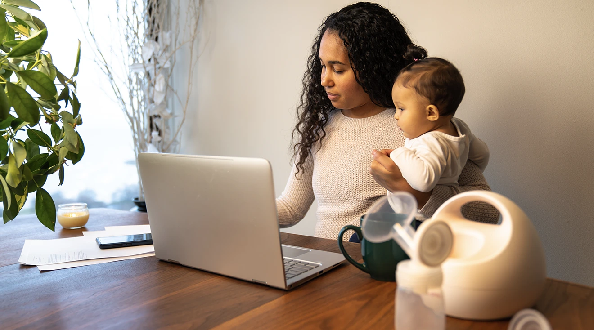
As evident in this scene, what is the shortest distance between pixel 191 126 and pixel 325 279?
7.80 feet

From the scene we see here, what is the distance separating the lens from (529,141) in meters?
1.64

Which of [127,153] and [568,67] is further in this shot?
[127,153]

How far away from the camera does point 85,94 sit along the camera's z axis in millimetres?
2607

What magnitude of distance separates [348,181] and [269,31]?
1.32m

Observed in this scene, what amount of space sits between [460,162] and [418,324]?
79 centimetres

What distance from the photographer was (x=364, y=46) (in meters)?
1.43

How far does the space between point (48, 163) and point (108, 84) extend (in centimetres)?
201

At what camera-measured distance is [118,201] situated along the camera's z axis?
2.85m

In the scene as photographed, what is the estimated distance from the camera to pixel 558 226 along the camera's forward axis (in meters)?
1.59

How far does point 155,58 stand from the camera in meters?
2.81

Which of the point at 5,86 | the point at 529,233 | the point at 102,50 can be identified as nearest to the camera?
the point at 529,233

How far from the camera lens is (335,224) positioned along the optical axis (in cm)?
153

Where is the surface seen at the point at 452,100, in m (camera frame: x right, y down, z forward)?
(0.40, -0.17, 1.14)

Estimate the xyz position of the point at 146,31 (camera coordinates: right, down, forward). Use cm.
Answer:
(-93, -83, 277)

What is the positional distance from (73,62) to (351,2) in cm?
161

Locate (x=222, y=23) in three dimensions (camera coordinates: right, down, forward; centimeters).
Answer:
(-45, -87, 274)

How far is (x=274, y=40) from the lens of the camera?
246 cm

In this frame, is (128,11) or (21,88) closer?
(21,88)

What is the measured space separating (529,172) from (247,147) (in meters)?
1.56

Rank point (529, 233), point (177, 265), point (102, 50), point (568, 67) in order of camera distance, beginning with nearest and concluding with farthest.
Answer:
point (529, 233) → point (177, 265) → point (568, 67) → point (102, 50)

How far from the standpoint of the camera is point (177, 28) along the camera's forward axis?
2.94 metres

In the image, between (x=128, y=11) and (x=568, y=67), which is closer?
(x=568, y=67)
